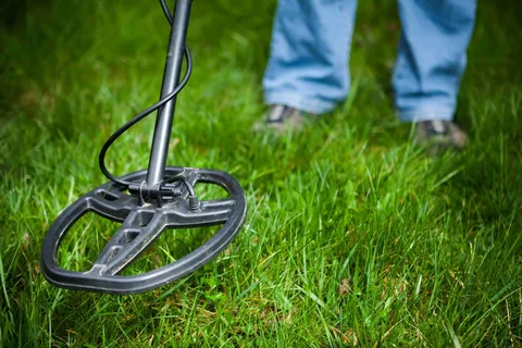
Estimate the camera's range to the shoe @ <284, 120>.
It's roughly 8.2 feet from the lens.
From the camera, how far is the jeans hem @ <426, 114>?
The camera is 8.2 feet from the jeans hem @ <426, 114>.
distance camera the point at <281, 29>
I'd say 8.4 feet.
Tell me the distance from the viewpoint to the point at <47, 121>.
Around 8.1 feet.
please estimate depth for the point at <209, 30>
10.5 feet.
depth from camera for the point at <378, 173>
The camera is 7.0 feet from the point at <378, 173>.
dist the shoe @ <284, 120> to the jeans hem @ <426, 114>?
My estimate is 1.5 feet.
